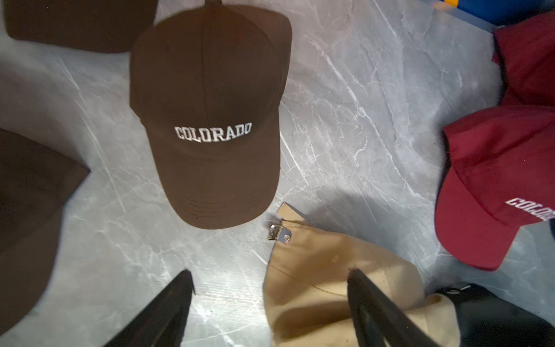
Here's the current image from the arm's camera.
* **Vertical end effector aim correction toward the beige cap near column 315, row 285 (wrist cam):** Down.
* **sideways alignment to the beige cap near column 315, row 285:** Right 4.6cm.
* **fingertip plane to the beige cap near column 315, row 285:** 7.0cm.
